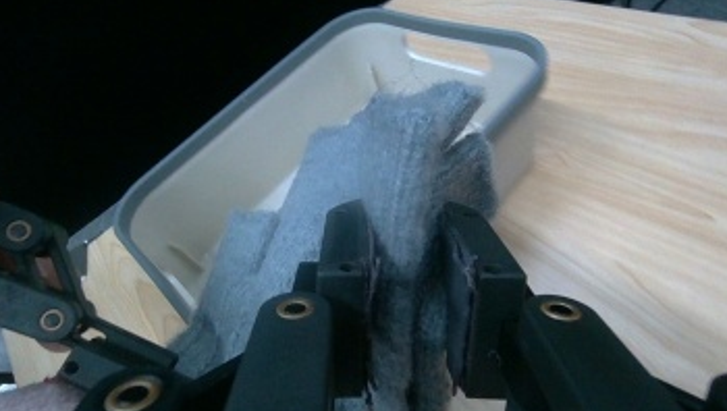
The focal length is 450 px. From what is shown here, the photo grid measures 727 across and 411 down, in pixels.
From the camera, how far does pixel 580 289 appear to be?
268 mm

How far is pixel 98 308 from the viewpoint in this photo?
1.248 feet

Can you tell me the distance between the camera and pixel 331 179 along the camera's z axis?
14.9 centimetres

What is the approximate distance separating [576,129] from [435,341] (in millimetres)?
308

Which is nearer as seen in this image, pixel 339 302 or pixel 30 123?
pixel 339 302

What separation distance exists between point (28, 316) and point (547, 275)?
262 millimetres

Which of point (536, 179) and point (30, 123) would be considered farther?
point (30, 123)

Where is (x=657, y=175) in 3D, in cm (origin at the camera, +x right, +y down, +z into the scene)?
(19.6, -2.0, 30.2)

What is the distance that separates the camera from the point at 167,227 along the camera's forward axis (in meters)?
0.339

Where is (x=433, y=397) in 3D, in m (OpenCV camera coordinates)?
(0.014, 0.040, 0.092)

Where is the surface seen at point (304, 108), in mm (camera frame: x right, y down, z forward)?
(-52, -84, 394)

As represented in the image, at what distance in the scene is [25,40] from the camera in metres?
0.591

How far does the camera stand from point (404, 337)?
3.56 inches

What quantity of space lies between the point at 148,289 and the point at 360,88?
0.849 ft

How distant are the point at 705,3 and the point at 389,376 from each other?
165.6 centimetres

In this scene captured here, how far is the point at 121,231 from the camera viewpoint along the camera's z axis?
0.952 ft

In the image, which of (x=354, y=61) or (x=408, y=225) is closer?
(x=408, y=225)

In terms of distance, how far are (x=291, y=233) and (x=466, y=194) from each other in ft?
0.202

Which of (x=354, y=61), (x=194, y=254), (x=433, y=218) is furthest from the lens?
(x=354, y=61)

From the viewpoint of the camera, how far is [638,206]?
29.2cm

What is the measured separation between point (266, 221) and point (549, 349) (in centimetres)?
11.8

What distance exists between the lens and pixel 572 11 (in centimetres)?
44.4

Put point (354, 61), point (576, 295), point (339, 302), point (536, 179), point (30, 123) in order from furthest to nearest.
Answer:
point (30, 123)
point (354, 61)
point (536, 179)
point (576, 295)
point (339, 302)
